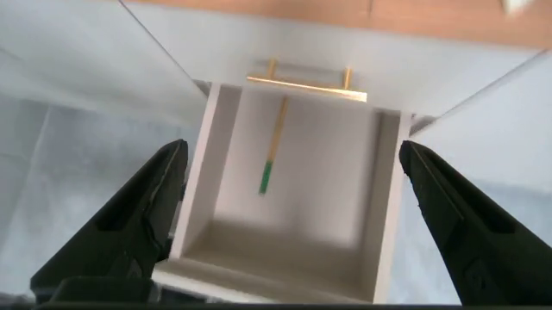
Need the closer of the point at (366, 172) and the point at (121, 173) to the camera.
The point at (366, 172), I think.

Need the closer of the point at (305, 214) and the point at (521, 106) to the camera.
The point at (521, 106), I think.

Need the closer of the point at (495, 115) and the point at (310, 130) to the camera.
The point at (495, 115), I think.

